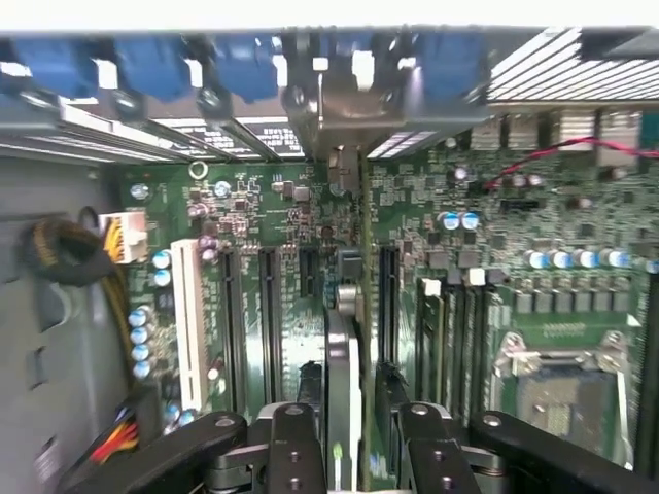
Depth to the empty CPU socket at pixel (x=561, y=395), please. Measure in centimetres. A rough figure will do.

22 centimetres

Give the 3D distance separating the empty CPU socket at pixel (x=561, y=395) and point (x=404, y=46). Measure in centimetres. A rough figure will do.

21 centimetres

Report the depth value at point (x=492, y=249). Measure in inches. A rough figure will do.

8 inches

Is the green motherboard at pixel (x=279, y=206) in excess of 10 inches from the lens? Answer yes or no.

no

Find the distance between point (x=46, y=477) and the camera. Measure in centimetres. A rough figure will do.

16 centimetres

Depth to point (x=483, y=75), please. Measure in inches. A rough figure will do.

4 inches

